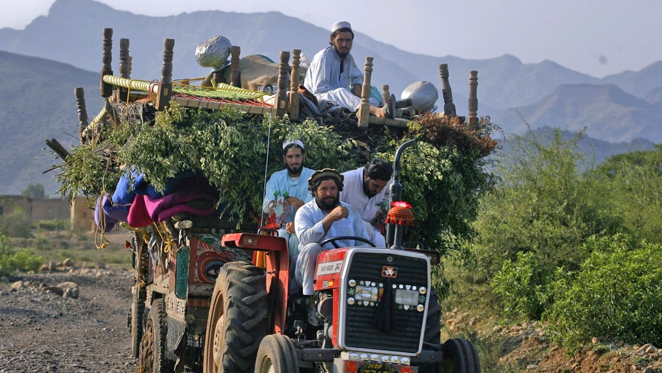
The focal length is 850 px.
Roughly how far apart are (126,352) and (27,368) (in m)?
2.79

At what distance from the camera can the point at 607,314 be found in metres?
9.77

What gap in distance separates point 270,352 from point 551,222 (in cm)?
835

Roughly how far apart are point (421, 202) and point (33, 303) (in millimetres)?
11262

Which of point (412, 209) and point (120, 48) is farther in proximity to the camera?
point (120, 48)

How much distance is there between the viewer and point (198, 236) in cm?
841

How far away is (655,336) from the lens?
31.1 ft

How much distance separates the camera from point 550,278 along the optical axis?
1195cm

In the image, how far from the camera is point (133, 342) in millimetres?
11680

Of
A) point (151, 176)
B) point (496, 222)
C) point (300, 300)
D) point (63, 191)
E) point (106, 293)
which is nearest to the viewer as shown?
point (300, 300)

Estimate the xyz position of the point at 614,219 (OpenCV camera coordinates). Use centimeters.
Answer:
(441, 52, 1321)

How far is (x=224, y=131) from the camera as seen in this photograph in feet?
26.5

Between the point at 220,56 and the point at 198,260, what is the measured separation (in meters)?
3.56

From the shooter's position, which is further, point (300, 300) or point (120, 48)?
point (120, 48)

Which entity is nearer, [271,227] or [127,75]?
[271,227]

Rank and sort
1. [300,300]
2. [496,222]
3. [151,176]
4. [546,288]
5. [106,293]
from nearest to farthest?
[300,300] → [151,176] → [546,288] → [496,222] → [106,293]

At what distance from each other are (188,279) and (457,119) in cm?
323

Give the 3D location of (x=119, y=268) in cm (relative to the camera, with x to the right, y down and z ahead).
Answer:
(-812, 313, 3259)

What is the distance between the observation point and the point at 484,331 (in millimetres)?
12766

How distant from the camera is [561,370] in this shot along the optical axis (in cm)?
978

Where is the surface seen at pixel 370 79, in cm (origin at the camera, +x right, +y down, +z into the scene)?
(40, -109, 870)

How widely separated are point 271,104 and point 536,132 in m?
8.88

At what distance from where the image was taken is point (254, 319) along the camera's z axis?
655 centimetres
